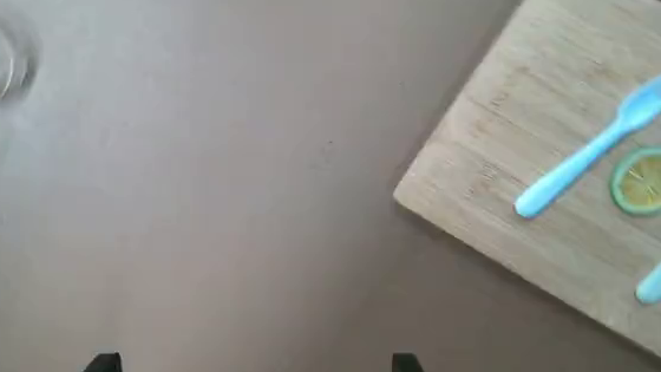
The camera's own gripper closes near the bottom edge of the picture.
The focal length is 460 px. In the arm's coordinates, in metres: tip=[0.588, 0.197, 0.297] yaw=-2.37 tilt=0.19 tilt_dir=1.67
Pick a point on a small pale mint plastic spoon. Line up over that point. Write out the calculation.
Small pale mint plastic spoon: at (640, 109)
Where the gripper would land: (313, 174)
Gap right in the image ≈ 0.268 m
Gap up in the image ≈ 0.063 m
Image right, in the arm's axes = (cos(yaw), sin(yaw)) = (cos(-2.37), sin(-2.37)) = (-0.717, -0.697)
Image up, in the arm's axes = (-sin(yaw), cos(yaw)) = (0.697, -0.717)
Move = gap right × image right + gap up × image up = 0.268 × (-0.717, -0.697) + 0.063 × (0.697, -0.717) = (-0.148, -0.232) m
New position = tip + move = (0.588, 0.197) + (-0.148, -0.232) = (0.440, -0.035) m
Distance to move = √((-0.148)² + (-0.232)²) = 0.275 m
Lined up to begin with (within 0.02 m)? 0.275 ≥ 0.02, so no
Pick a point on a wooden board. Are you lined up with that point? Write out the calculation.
Wooden board: at (580, 44)
Where the gripper would land: (313, 174)
Gap right in the image ≈ 0.215 m
Gap up in the image ≈ 0.115 m
Image right, in the arm's axes = (cos(yaw), sin(yaw)) = (cos(-2.37), sin(-2.37)) = (-0.717, -0.697)
Image up, in the arm's axes = (-sin(yaw), cos(yaw)) = (0.697, -0.717)
Move = gap right × image right + gap up × image up = 0.215 × (-0.717, -0.697) + 0.115 × (0.697, -0.717) = (-0.074, -0.232) m
New position = tip + move = (0.588, 0.197) + (-0.074, -0.232) = (0.514, -0.035) m
Distance to move = √((-0.074)² + (-0.232)²) = 0.244 m
Lined up (within 0.02 m)? 0.244 ≥ 0.02, so no
